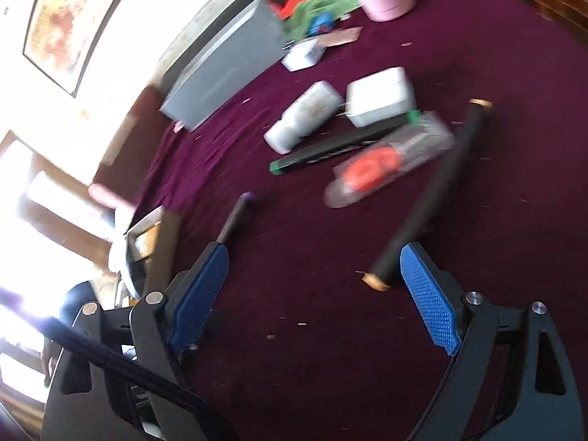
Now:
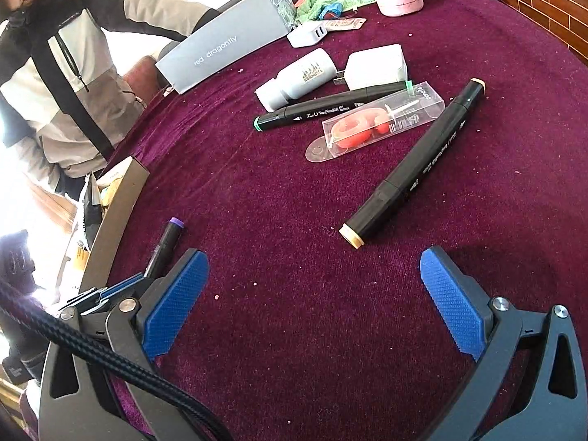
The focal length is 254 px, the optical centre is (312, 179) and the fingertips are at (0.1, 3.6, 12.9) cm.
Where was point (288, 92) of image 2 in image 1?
[298, 130]
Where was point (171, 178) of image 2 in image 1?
[204, 225]
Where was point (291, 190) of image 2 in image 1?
[319, 237]
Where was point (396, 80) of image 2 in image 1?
[401, 112]
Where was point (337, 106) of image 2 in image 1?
[348, 145]
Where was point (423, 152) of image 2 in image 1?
[435, 193]
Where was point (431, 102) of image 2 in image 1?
[436, 138]
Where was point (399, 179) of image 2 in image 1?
[415, 223]
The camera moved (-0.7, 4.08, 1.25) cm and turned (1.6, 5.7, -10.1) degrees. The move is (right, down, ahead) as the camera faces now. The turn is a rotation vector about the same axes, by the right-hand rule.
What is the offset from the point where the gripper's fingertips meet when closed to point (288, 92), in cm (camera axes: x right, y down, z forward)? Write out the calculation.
Same point in image 1: (298, 130)
Lens distortion: too large to triangulate
Depth by eye ≈ 23.3 cm
Right of the camera ≈ -2.3 cm
Down from the camera ≈ -8.5 cm
Offset = (right, down, depth) - fingertips = (-2.3, -8.5, 23.3) - (0.1, 3.6, 12.9) = (-2.4, -12.1, 10.4) cm
Between the fingers? no
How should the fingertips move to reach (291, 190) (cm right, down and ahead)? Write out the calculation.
Same point in image 1: (319, 237)
Lens distortion: small
Without the rotation = (319, 237) rotated by (-1.6, -5.7, 10.1) degrees = (283, 243)
Shift in y = 243 - 190 = 53 px
Pixels from centre = 243 - 179 = 64 px
Depth = (focal length * move down - pixels from centre * move ahead) / shift = (254 * 4.08 - 64 * 1.25) / 53 = (1036.32 - 80) / 53 = 956.32 / 53 = 18.0 cm
Right of the camera = (x - centre x) * depth / focal length = (291 - 312) * 18.0 / 254 = -1.5 cm
Down from the camera = (y - centre y) * depth / focal length = (190 - 179) * 18.0 / 254 = 0.8 cm
Offset = (right, down, depth) - fingertips = (-1.5, 0.8, 18.0) - (0.1, 3.6, 12.9) = (-1.6, -2.8, 5.1) cm
Between the fingers? no
